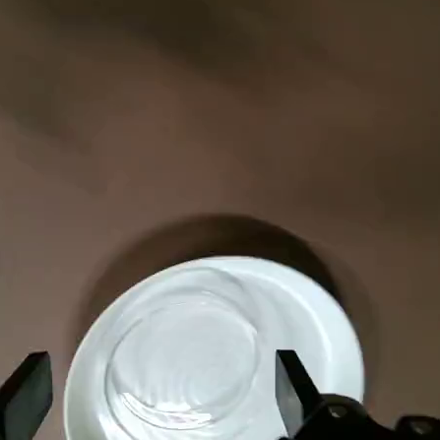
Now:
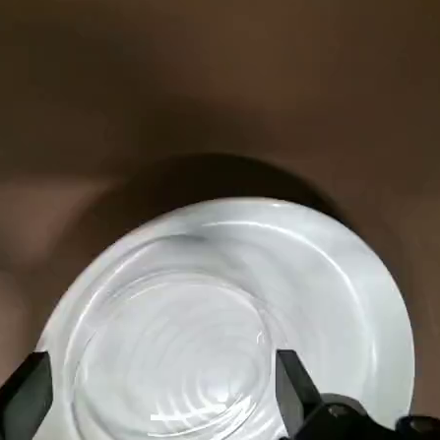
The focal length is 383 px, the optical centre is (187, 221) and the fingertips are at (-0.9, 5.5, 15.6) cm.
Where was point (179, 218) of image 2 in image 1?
[215, 261]
